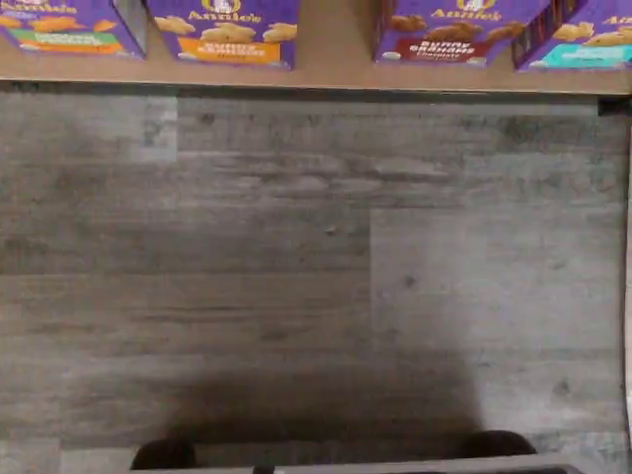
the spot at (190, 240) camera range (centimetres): 75.7
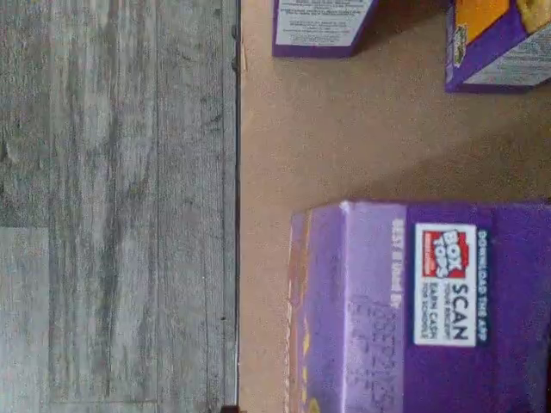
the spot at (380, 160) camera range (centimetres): 31.1
